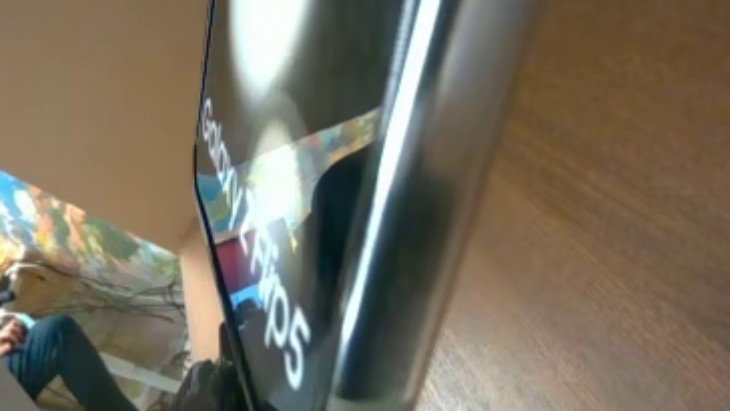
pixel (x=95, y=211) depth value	88 cm
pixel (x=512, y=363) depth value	38 cm
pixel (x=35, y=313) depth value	241 cm
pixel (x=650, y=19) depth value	41 cm
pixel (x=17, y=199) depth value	253 cm
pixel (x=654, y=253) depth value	34 cm
